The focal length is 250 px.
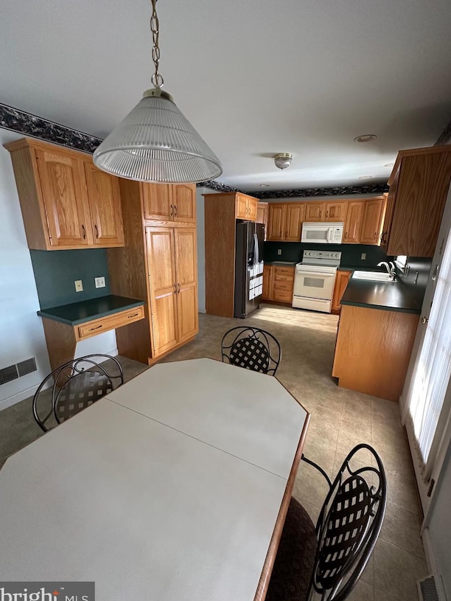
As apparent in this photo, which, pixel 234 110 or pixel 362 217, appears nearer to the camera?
pixel 234 110

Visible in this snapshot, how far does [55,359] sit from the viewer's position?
244 centimetres

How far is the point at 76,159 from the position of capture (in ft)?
7.18

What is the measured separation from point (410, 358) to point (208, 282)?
3.34 m

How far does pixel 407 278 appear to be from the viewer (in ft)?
10.1

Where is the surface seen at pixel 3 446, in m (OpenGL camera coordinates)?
(-1.65, -1.09, -1.87)

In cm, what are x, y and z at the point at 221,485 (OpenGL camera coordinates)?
(-1, -66, -89)

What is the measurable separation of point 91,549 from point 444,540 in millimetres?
1478

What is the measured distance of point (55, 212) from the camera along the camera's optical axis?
2.11 m

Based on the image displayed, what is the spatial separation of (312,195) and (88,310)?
475 cm

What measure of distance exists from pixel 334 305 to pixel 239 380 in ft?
13.4

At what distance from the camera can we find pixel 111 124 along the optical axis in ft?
7.22

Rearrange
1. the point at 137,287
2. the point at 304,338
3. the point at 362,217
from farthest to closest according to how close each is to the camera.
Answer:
the point at 362,217, the point at 304,338, the point at 137,287

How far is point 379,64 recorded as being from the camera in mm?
1340

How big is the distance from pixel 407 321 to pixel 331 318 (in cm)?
258

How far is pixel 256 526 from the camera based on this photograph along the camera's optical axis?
77cm

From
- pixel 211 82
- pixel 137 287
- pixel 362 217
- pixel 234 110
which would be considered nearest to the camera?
pixel 211 82

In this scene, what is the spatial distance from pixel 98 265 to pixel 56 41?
196cm

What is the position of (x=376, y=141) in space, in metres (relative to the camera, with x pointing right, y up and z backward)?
(1.49, 1.56, -2.43)

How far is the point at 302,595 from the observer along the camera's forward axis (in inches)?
32.9

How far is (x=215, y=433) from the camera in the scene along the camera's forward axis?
1.12 meters

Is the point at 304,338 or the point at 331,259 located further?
the point at 331,259

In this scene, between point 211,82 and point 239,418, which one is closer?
point 239,418
